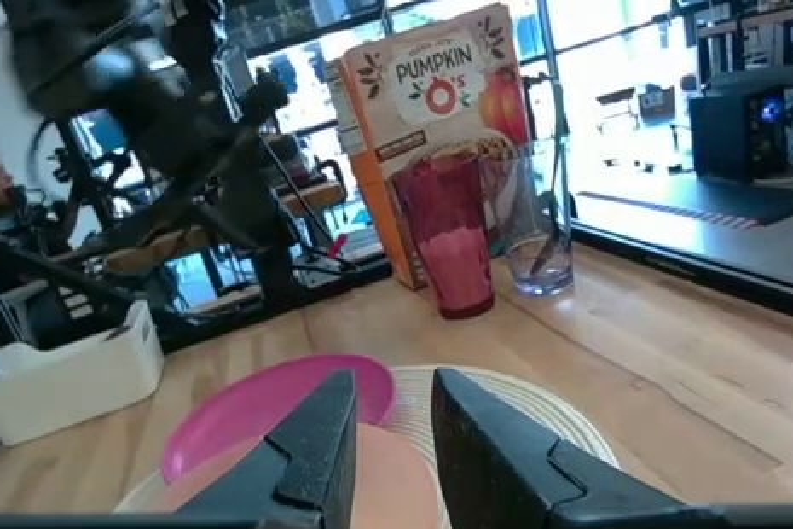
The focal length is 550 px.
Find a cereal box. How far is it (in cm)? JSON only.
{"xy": [425, 84], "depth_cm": 62.7}
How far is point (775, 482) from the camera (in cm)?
28.4
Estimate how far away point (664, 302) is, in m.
0.487
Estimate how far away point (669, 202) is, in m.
3.139
